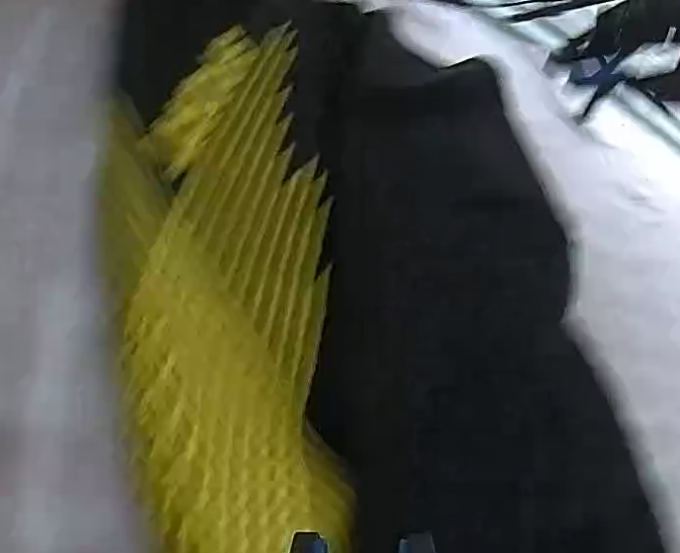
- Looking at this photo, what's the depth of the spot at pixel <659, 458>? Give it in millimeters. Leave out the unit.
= 341
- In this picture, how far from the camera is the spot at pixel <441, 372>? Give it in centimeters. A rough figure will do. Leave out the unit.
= 26
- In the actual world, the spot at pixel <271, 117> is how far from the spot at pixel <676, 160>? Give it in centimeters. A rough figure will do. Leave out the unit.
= 74
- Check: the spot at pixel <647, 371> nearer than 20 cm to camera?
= no
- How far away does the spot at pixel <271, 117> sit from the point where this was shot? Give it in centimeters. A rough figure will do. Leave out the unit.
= 32
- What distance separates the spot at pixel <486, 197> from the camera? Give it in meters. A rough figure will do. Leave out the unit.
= 0.36
